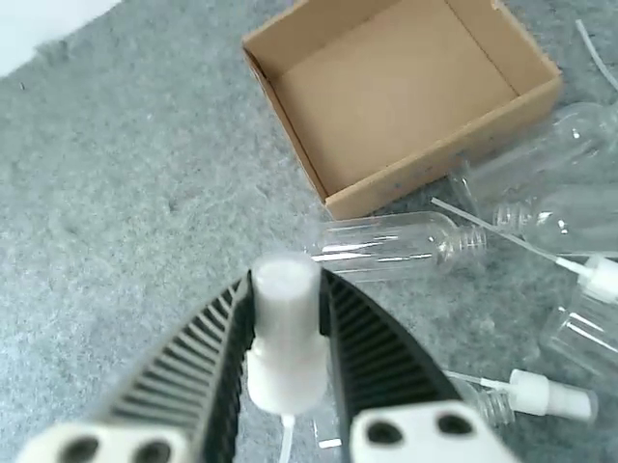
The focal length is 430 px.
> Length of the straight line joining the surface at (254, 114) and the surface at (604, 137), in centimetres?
Close to 28.0 cm.
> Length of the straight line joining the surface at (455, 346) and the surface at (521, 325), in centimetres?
Close to 4.1 cm.
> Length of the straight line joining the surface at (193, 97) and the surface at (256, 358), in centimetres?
Close to 37.2 cm.
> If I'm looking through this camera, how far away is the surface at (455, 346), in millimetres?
274 mm from the camera.
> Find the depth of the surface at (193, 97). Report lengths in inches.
I'd say 17.6 in.
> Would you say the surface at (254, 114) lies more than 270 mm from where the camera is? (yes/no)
Yes.
